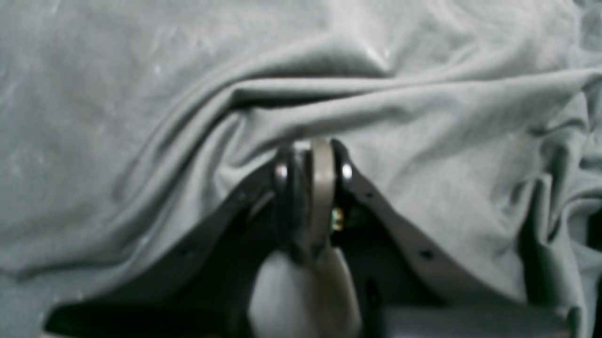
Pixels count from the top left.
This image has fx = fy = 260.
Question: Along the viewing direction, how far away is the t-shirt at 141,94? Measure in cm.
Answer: 10.0

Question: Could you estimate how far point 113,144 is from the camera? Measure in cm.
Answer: 9.7

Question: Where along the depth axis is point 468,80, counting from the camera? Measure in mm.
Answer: 132

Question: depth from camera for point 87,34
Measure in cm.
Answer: 9.6

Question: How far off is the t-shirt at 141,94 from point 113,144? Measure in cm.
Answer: 2.2

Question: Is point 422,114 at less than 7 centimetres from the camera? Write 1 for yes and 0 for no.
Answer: 0

